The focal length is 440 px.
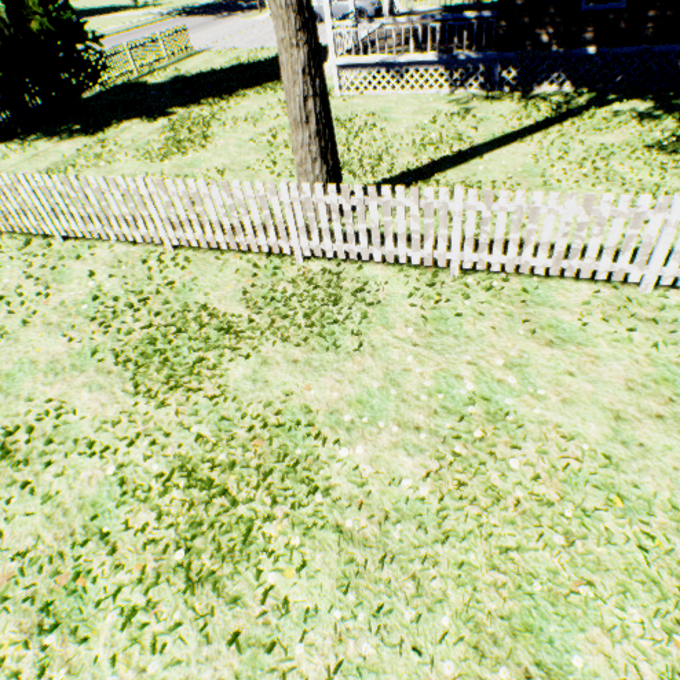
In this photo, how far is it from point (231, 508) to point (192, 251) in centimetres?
501

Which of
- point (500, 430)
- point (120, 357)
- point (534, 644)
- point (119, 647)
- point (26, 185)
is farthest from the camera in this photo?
point (26, 185)

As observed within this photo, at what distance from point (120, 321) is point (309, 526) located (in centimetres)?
438

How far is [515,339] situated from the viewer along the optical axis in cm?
539

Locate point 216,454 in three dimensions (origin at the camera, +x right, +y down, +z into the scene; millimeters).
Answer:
(-1279, 1180, 4789)

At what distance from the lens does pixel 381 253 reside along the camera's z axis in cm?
699

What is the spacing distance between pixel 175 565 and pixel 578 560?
333cm

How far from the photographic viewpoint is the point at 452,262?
627 cm

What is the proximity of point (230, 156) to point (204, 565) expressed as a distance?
32.3ft

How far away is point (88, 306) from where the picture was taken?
7016mm

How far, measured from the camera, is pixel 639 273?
5508mm

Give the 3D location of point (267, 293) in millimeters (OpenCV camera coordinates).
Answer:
(-1078, -720, 6655)

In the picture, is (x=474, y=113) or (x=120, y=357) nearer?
(x=120, y=357)

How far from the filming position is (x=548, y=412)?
182 inches

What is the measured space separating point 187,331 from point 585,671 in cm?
548

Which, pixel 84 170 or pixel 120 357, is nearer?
pixel 120 357

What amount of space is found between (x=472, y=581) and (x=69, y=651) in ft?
10.4

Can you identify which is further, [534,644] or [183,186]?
[183,186]

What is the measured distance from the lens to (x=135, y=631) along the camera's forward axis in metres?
3.74

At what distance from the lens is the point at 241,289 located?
22.4 feet

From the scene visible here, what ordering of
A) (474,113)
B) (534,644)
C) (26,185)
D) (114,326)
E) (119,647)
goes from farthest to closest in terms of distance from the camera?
(474,113) > (26,185) > (114,326) > (119,647) > (534,644)

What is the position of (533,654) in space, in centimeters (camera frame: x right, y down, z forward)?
(138, 221, 327)

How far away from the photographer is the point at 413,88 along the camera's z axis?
1371 centimetres
